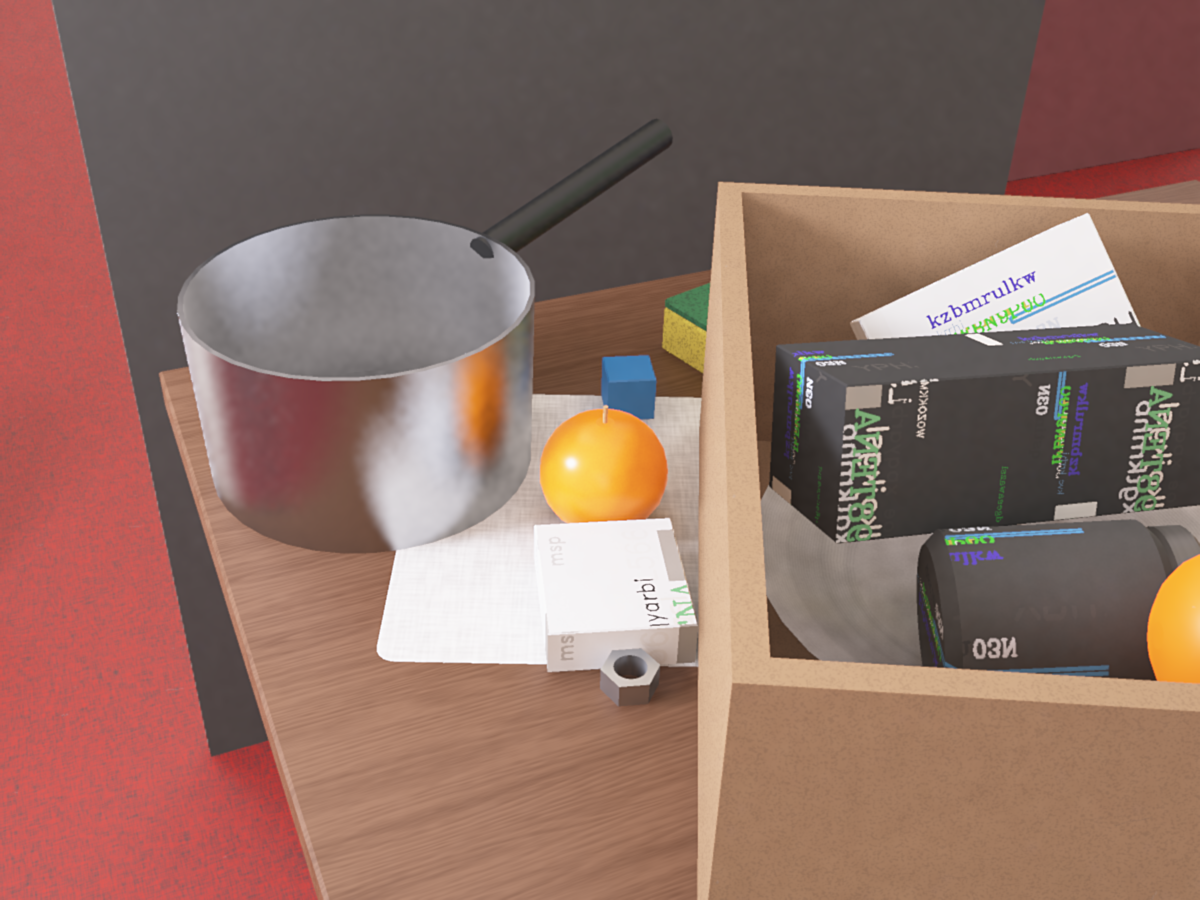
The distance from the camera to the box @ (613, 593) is 673 mm.
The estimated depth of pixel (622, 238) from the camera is 1292 mm.
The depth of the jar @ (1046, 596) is 523 mm.
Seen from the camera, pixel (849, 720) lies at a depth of 427 mm.
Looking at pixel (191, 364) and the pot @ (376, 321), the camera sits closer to pixel (191, 364).
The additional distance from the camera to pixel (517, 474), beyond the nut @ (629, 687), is 143 mm.
